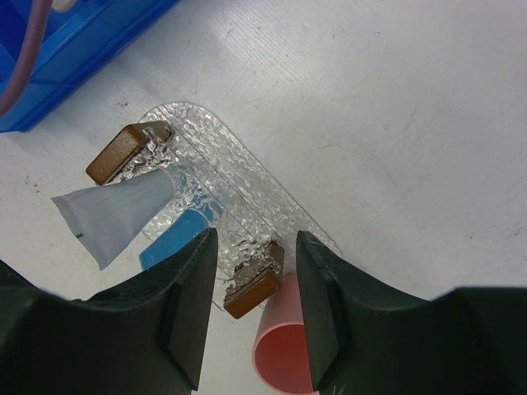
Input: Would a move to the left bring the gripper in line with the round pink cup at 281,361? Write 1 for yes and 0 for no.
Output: 0
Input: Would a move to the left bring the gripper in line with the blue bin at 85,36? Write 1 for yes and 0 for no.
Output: 1
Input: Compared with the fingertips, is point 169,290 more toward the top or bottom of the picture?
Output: Bottom.
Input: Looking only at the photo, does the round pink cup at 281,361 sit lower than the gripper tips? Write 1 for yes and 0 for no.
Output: 1.
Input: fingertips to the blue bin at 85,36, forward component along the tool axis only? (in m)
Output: 0.176 metres forward.
